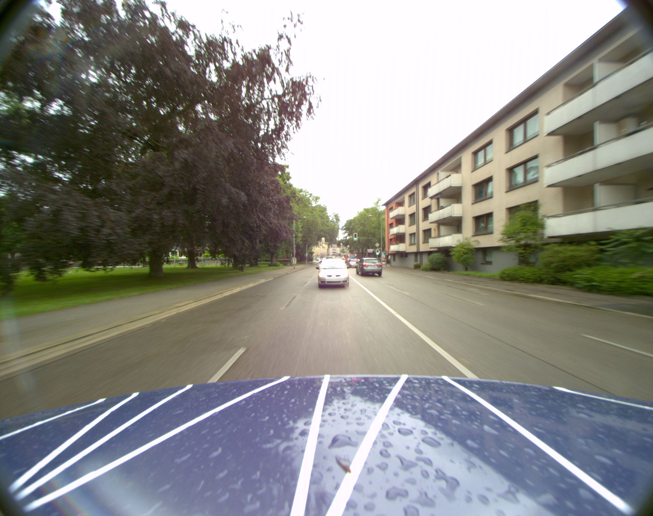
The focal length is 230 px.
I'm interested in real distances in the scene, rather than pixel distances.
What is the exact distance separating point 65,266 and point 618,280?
22185 mm

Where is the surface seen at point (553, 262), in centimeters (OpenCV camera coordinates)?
(1095, 9, 1112)

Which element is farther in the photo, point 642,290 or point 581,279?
point 581,279

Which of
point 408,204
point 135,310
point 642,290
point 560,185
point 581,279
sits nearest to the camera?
point 135,310

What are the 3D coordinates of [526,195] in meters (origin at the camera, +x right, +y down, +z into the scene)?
(12.64, -4.13, 14.56)

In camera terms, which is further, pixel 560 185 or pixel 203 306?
pixel 560 185

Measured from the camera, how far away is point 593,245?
10011 mm

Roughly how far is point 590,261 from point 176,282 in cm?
2211

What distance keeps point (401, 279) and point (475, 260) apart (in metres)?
7.16

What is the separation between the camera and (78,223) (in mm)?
7964

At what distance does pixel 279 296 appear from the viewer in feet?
34.7

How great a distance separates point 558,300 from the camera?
871 cm

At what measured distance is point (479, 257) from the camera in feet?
64.2

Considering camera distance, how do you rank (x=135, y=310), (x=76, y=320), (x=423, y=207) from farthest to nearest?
(x=423, y=207) > (x=135, y=310) > (x=76, y=320)

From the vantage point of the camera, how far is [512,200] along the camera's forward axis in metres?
15.7

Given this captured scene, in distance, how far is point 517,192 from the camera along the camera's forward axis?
600 inches

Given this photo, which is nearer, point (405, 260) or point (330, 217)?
point (405, 260)

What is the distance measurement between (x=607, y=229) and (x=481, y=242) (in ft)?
29.2

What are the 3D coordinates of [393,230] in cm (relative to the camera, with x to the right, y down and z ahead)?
(1069, -485, 3741)

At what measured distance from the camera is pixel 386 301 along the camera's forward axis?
8.61 metres

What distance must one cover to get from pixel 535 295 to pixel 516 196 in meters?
8.66

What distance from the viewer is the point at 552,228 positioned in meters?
12.1

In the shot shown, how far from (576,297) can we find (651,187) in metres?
5.97
